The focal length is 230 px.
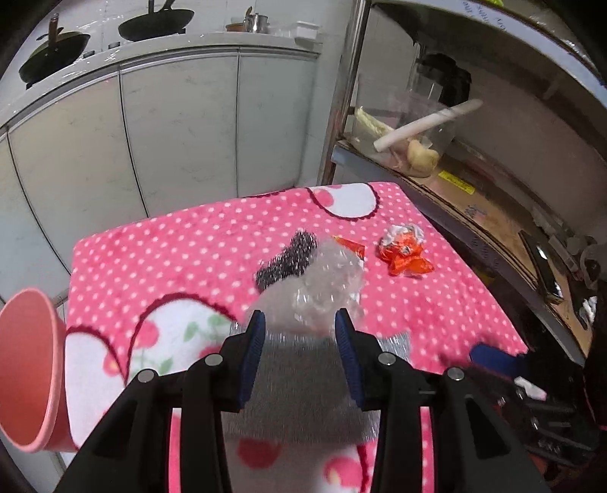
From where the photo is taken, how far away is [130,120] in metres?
0.452

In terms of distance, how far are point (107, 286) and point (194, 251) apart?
0.111 m

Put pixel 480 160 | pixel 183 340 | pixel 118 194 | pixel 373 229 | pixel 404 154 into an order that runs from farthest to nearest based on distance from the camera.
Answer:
pixel 118 194 → pixel 480 160 → pixel 404 154 → pixel 373 229 → pixel 183 340

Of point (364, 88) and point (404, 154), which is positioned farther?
point (404, 154)

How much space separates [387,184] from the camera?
38.0 cm

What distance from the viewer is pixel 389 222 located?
1.060ft

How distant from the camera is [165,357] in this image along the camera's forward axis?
6.24 inches

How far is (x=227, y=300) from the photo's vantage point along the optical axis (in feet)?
0.677

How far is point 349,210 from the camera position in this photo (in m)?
0.321

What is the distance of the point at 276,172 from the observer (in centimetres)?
104.5

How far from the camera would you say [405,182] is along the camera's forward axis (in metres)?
0.377

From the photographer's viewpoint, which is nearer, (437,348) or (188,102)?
(437,348)

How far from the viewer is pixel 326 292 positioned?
0.151 m

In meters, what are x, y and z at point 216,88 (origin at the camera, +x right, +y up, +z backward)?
(-0.280, 0.552, -0.580)

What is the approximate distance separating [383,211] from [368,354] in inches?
11.56

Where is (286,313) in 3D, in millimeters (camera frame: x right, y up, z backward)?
(-10, -37, -150)

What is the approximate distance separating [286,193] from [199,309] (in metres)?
0.190

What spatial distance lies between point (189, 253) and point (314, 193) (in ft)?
0.612

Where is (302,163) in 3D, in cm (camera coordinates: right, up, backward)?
(0.2, 47.6, -112.3)

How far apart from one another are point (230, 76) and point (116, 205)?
571mm

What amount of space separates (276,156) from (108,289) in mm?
933

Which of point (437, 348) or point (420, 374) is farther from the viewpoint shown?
point (437, 348)

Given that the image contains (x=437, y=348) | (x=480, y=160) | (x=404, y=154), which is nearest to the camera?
(x=437, y=348)
